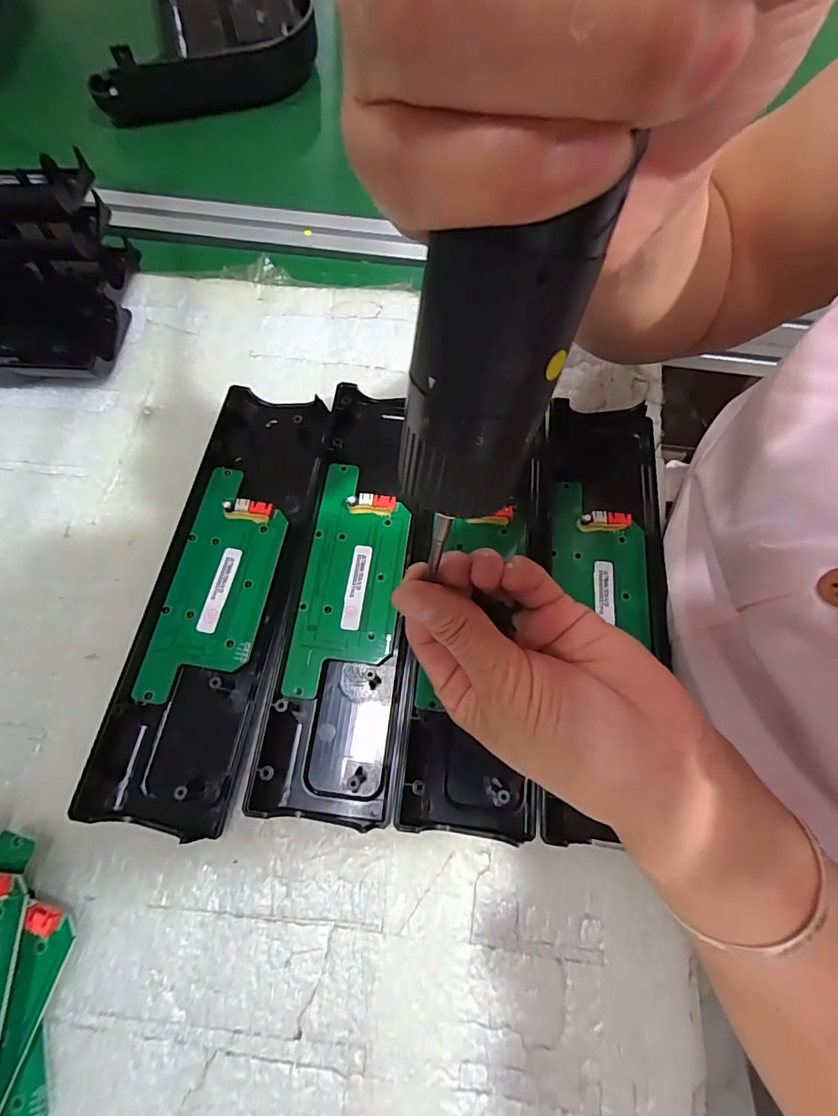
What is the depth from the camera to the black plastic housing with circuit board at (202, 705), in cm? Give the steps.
Edge pixels: (282, 405), (142, 826)
Physical size across the line of sight ≈ 24.9 cm
Size in the image = √((282 - 142)² + (826 - 405)²) = 444 px
Focal length ≈ 470 px
Distance = focal length × physical size / size in the image = 470 × 24.9 / 444 = 26.4 cm
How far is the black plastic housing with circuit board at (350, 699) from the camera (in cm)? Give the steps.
Edge pixels: (400, 398), (304, 819)
Physical size across the line of sight ≈ 24.6 cm
Size in the image = √((400 - 304)² + (819 - 398)²) = 432 px
Distance = focal length × physical size / size in the image = 470 × 24.6 / 432 = 26.8 cm
